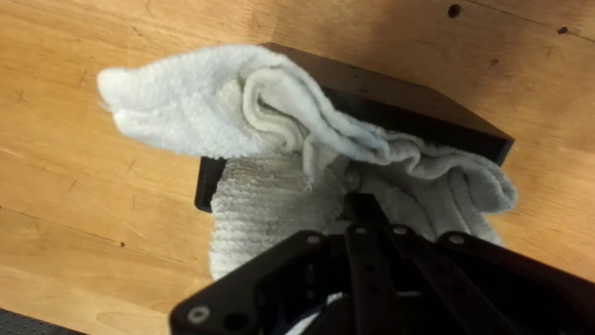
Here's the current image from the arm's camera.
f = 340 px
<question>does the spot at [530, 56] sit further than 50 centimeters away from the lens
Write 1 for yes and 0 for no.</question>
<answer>0</answer>
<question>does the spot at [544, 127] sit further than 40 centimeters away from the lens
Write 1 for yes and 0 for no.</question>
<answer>0</answer>
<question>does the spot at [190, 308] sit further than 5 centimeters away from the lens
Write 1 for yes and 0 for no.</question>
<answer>1</answer>
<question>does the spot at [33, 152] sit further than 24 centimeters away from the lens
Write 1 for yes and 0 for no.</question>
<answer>1</answer>
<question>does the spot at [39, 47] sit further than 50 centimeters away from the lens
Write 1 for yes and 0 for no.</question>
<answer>0</answer>
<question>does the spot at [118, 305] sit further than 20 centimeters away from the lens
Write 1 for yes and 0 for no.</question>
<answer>1</answer>
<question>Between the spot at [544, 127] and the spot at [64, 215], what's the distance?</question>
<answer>That's roughly 45.5 centimeters.</answer>
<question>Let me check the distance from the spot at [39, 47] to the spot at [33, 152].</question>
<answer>Around 10.3 centimeters.</answer>
